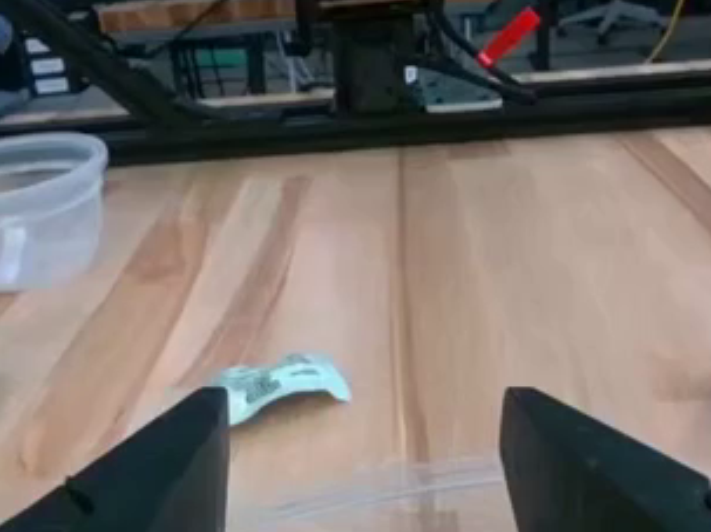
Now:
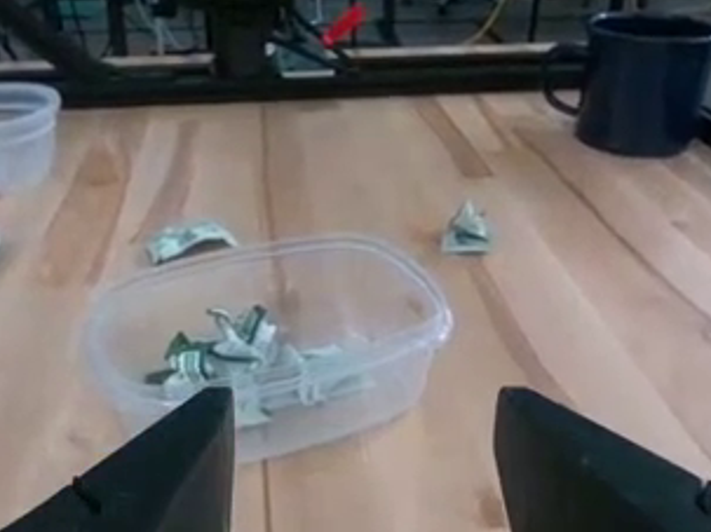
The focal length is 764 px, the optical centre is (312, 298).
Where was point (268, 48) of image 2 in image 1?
[408, 73]
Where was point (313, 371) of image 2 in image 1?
out of view
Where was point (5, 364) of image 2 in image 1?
out of view
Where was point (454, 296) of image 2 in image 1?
out of view
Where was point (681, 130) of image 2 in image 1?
out of view
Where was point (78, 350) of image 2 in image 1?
out of view
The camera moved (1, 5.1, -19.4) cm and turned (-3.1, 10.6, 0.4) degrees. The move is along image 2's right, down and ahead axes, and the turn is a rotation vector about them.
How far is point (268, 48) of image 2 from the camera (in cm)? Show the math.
In image 1: (408, 73)
Lens distortion: small
With the camera's turn undone = (408, 73) rotated by (3.1, -10.6, -0.4) degrees = (265, 29)
Disparity in y = 29 - 48 = -19 px
Pixels from centre = 29 - 298 = -269 px
Depth = (focal length × move down - pixels from centre × move ahead) / disparity = (764 × 5.1 - (-269) × (-19.4)) / (-19) = (3896.4 - 5218.6) / (-19) = -1322.2 / (-19) = 69.6 cm
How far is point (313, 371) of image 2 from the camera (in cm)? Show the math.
In image 1: out of view, so can't triangulate
Depth by eye ≈ 28.8 cm
